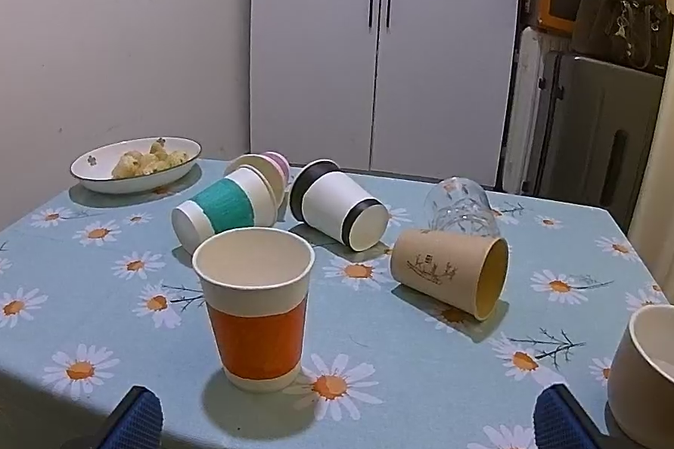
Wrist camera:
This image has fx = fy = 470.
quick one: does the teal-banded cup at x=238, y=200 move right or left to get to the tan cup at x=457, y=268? right
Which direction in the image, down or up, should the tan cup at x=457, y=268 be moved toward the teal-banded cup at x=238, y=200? up
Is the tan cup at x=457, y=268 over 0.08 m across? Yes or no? no
